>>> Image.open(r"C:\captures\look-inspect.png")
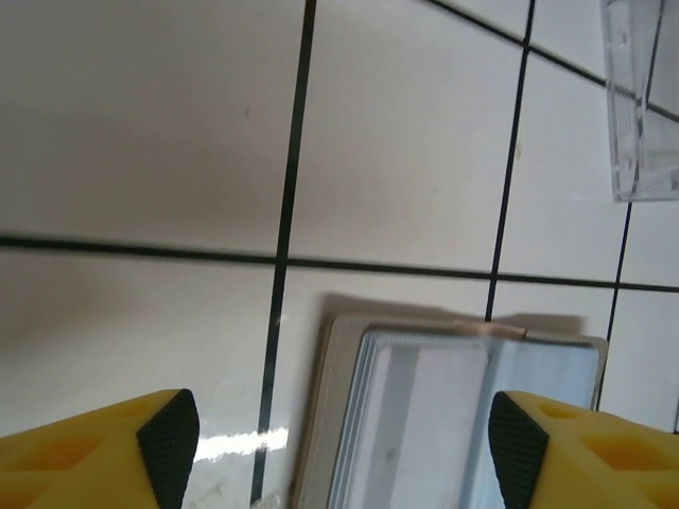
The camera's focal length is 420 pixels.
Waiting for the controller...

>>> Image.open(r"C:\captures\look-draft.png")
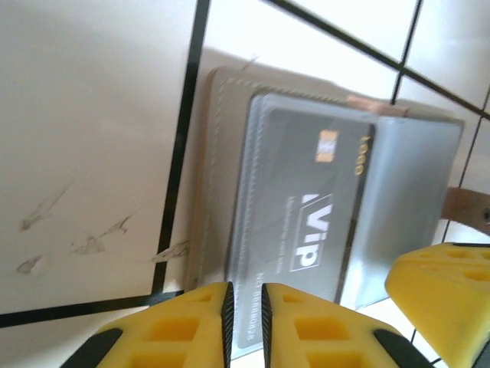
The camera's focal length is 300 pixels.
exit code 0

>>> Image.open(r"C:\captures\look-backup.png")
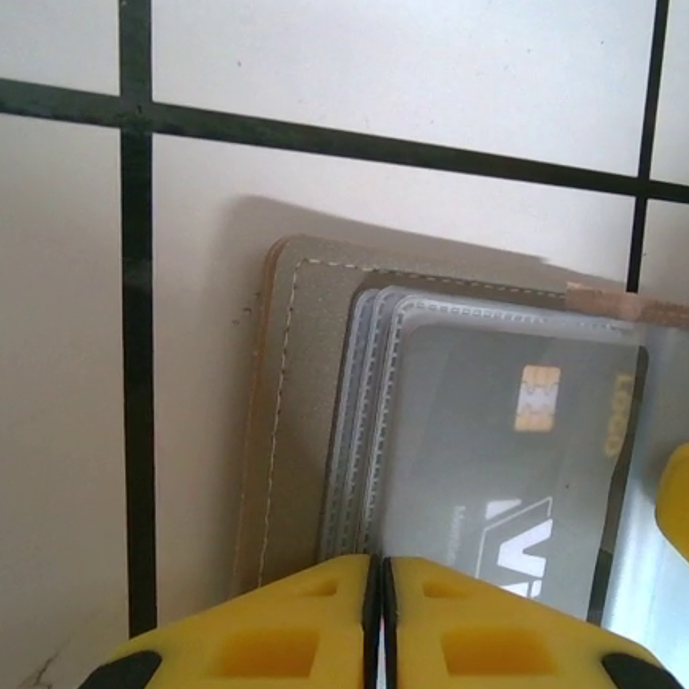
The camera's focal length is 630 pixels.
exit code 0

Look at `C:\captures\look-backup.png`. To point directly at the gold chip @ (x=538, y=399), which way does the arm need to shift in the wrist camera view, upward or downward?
Up
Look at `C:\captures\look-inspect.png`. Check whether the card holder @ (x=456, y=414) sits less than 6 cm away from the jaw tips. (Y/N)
N
